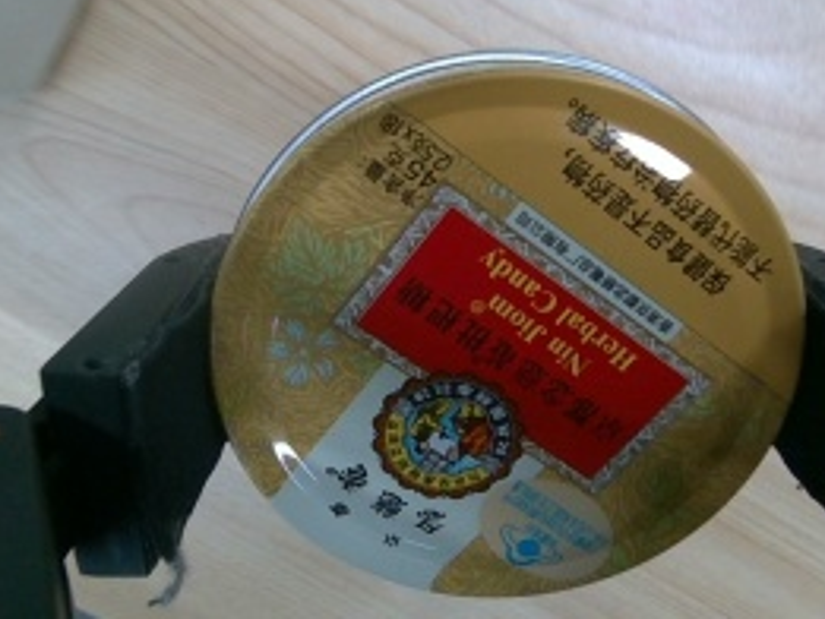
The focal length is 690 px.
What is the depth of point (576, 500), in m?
0.081
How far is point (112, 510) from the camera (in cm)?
6.8
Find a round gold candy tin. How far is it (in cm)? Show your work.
Position in the image: (507, 304)
Edges: (213, 325), (801, 325)
Apparent size = 801 - 213 = 588 px
Physical size: about 6.6 cm
Distance from the camera = focal length * physical size / apparent size = 690 * 6.6 / 588 = 7.7 cm
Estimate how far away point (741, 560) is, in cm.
20.0
